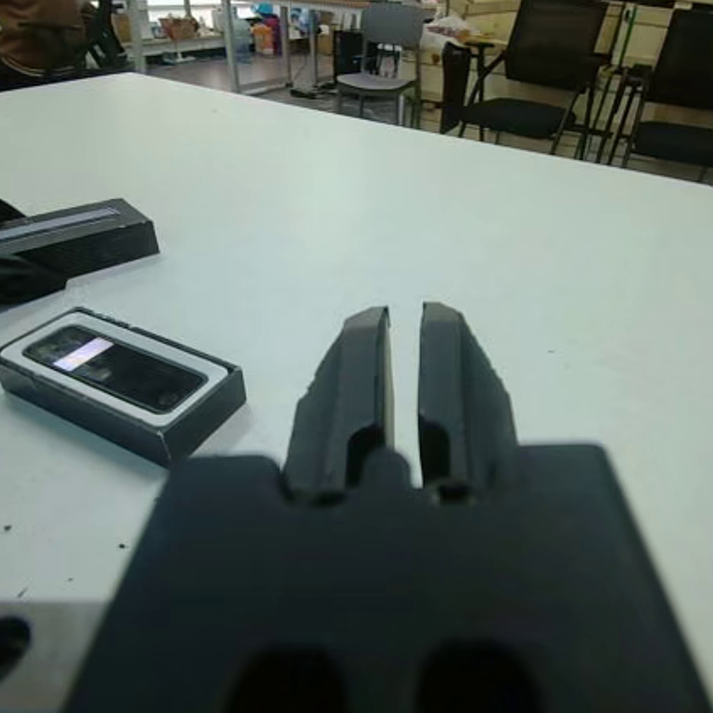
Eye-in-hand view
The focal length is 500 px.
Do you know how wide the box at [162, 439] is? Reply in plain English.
To fit around the box at [162, 439], the fingers should spread 55 millimeters.

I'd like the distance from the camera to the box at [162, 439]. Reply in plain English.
From where the picture was taken, the box at [162, 439] is about 198 millimeters away.

